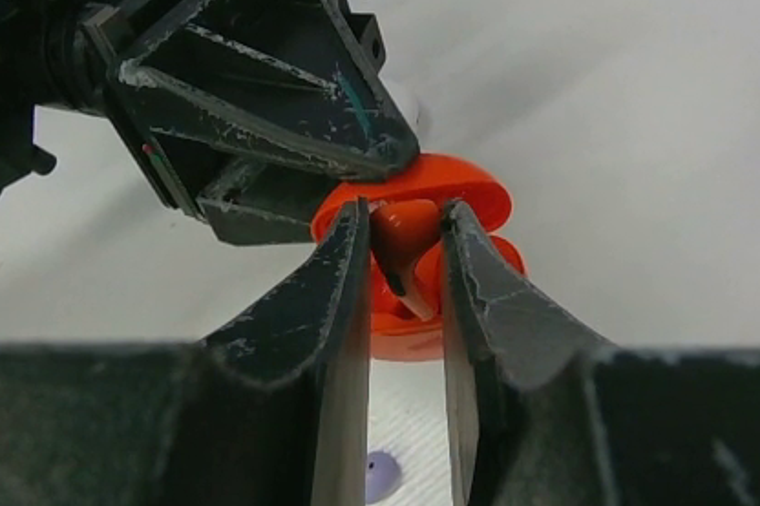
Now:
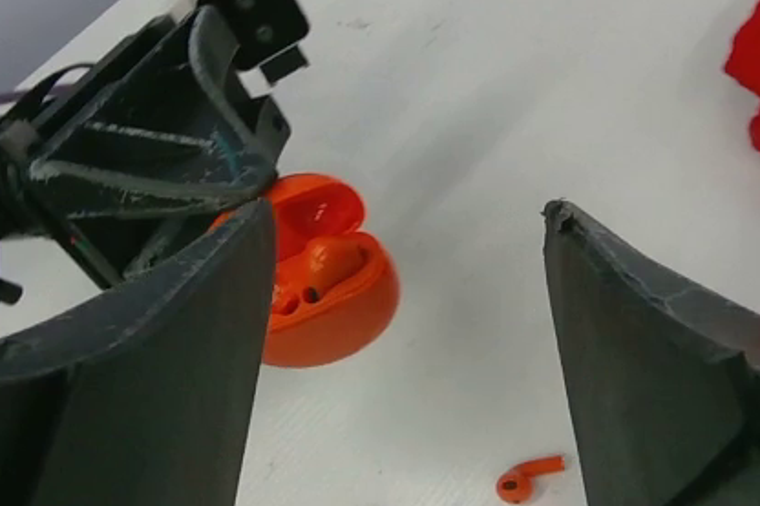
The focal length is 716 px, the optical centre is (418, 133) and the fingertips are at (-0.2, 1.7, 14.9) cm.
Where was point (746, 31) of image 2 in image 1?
out of view
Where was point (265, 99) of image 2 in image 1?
[369, 19]
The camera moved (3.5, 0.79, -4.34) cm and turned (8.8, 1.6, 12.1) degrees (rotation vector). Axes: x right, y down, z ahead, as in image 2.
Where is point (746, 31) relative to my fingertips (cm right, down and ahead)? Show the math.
Same point in image 1: out of view, so can't triangulate
Depth ~ 33.9 cm
Right of the camera ~ 15.7 cm
Down from the camera ~ -4.9 cm
Offset = (right, down, depth) - fingertips = (15.7, -4.9, 33.9) - (-0.2, 1.7, 14.9) = (15.9, -6.6, 19.0) cm
Would closing now pinch that exact spot? no
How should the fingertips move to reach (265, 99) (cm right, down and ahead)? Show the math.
Same point in image 1: (369, 19)
Lens distortion: small
Without the rotation = (369, 19) rotated by (-8.8, -1.6, -12.1) degrees = (339, 144)
Disparity in x = 339 - 265 = 74 px
Pixels from centre = 339 - 418 = -79 px
Depth = (focal length * move right - pixels from centre * move ahead) / disparity = (716 * 3.5 - (-79) * (-4.34)) / 74 = (2506 - 342.86) / 74 = 2163.14 / 74 = 29.2 cm
Right of the camera = (x - centre x) * depth / focal length = (265 - 418) * 29.2 / 716 = -6.2 cm
Down from the camera = (y - centre y) * depth / focal length = (99 - 133) * 29.2 / 716 = -1.4 cm
Offset = (right, down, depth) - fingertips = (-6.2, -1.4, 29.2) - (-0.2, 1.7, 14.9) = (-6.0, -3.1, 14.3) cm
Would closing now pinch that exact spot? no
